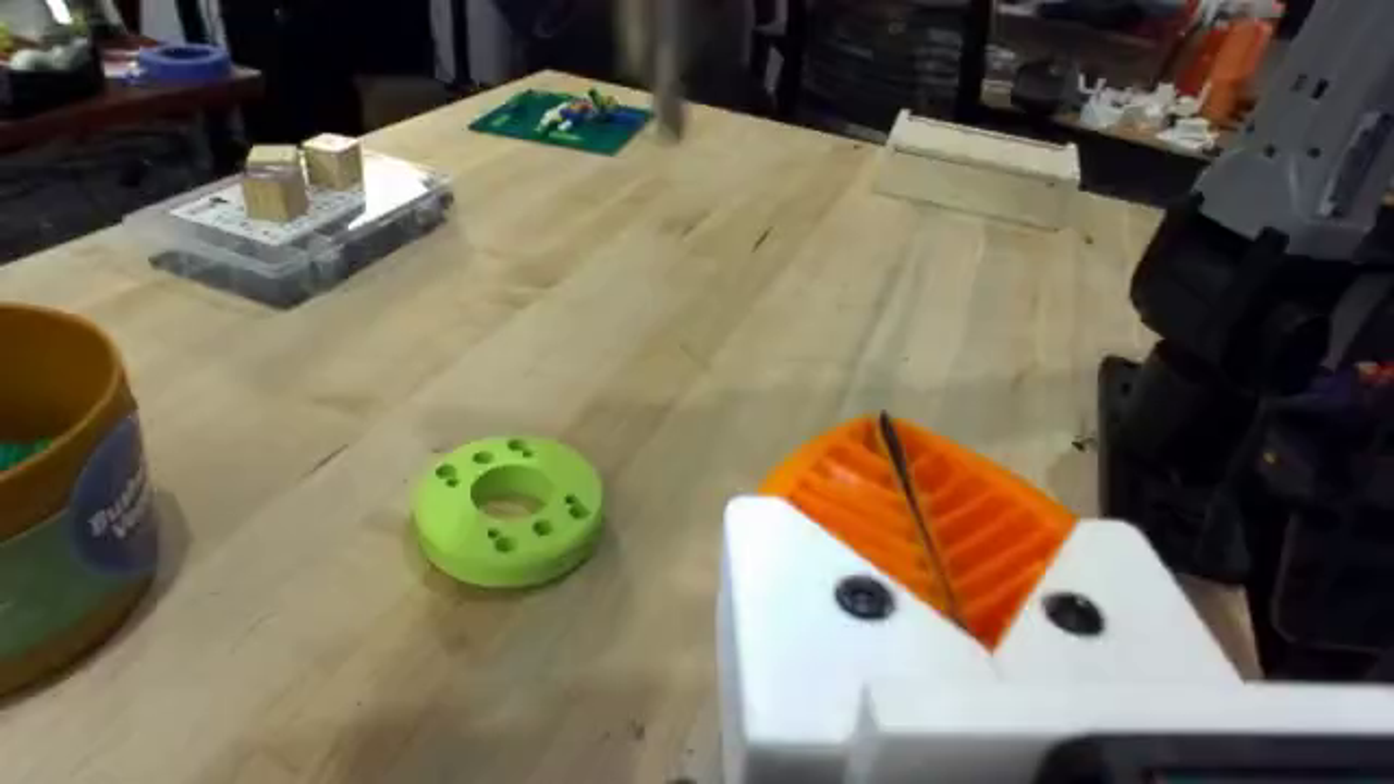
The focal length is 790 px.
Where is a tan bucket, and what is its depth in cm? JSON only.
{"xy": [53, 523], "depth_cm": 27.0}
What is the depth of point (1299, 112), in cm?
34.4
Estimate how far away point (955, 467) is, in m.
0.147
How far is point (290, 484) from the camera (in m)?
0.395
